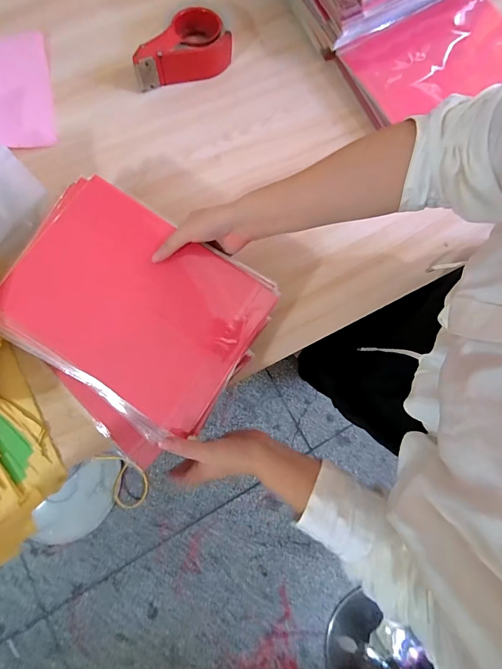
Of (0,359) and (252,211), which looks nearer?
(252,211)

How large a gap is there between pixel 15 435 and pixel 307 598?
120.2 centimetres

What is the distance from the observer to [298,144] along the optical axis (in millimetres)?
536

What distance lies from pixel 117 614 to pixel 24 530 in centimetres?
98.6

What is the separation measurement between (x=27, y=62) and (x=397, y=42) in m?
0.628

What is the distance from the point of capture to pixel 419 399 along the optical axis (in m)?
0.374

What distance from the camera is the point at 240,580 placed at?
1294 millimetres

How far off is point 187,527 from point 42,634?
522 mm

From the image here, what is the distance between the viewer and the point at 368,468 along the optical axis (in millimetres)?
1347

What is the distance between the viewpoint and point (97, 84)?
20.51 inches

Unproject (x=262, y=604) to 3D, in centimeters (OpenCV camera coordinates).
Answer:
(2.8, 82.6, 128.2)

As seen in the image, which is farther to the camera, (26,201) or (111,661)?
(111,661)

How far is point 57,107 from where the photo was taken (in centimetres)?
50.9

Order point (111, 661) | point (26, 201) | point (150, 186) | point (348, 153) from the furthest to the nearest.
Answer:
point (111, 661) → point (150, 186) → point (26, 201) → point (348, 153)

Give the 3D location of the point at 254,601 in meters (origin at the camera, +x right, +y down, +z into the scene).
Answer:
(0.003, 0.822, 1.285)

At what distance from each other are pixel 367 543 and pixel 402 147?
38.0cm

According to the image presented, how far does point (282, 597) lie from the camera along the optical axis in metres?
1.302

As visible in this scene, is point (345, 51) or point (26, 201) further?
point (345, 51)

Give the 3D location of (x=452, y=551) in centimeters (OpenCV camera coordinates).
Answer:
(13.4, 14.0, 27.2)

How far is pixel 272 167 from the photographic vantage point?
0.532 m

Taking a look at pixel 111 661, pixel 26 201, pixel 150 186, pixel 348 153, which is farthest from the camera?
pixel 111 661

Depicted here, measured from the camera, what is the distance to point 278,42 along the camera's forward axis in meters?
0.539

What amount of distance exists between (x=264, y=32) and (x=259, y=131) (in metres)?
0.191
